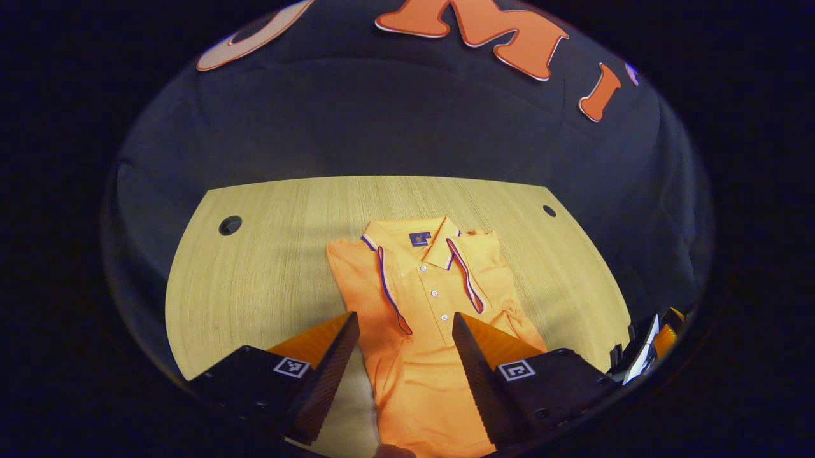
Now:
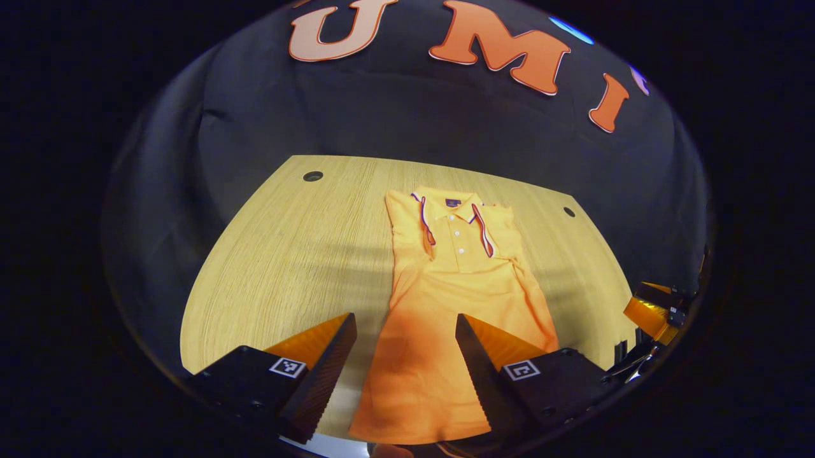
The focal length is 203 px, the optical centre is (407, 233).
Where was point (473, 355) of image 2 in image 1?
on the gripper
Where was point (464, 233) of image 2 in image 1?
[443, 291]
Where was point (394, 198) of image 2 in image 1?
[340, 257]
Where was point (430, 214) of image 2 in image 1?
[393, 272]
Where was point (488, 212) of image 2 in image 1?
[468, 245]
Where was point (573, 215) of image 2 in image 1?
[554, 214]
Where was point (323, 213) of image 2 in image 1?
[252, 291]
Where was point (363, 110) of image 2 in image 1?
[276, 118]
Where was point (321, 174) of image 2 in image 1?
[239, 220]
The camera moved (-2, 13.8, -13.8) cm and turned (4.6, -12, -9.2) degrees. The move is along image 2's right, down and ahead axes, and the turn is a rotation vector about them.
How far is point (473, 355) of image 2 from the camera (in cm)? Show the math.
Same point in image 1: it moves with the camera, so can't triangulate
Estimated depth ≈ 9.6 cm
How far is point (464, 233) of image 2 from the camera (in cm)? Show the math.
Same point in image 1: (443, 291)
Lens distortion: too large to triangulate
Estimated depth ≈ 41.5 cm
